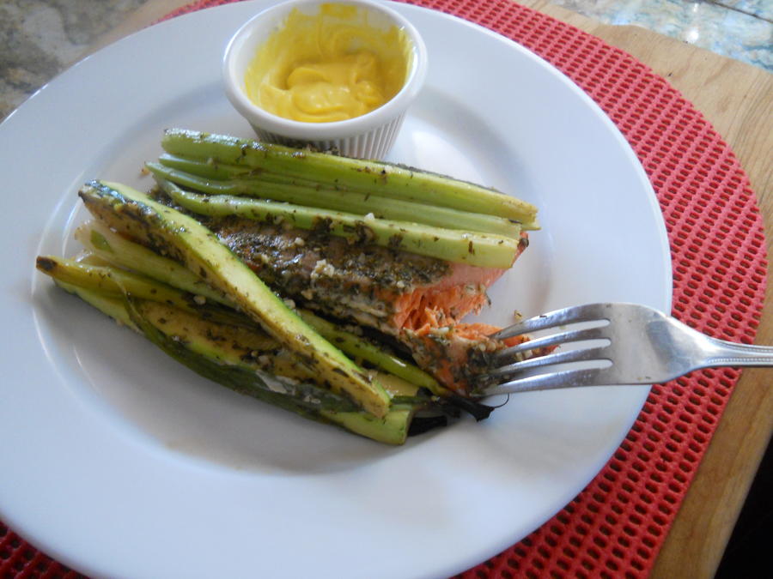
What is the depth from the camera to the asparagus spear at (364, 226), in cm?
29.7
